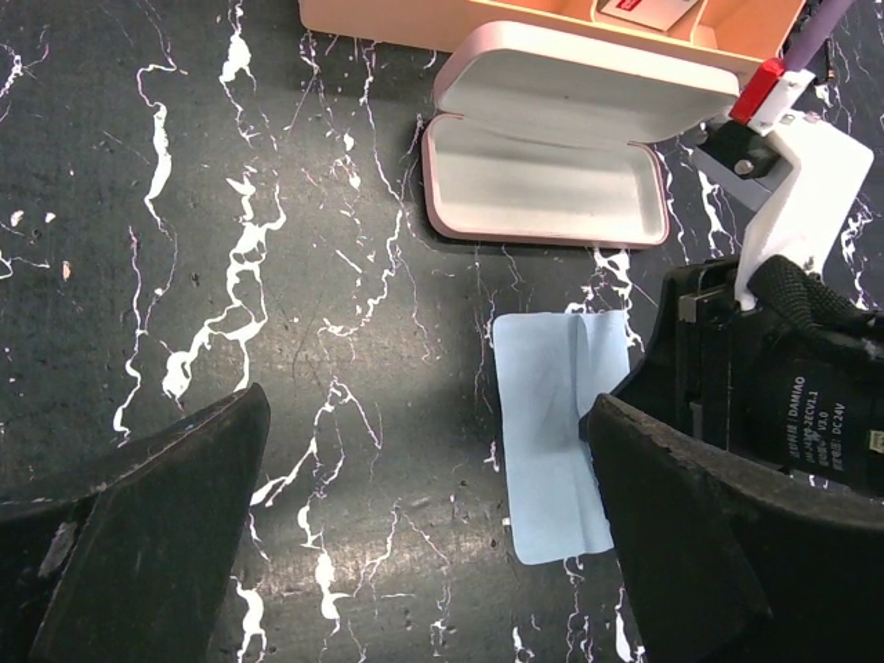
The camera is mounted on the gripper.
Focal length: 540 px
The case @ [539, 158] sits 0.33 meters from the camera.
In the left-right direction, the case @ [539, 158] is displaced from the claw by 0.07 meters right.
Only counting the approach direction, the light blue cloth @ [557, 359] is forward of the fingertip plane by 0.11 meters.
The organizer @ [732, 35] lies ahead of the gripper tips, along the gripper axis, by 0.36 meters.
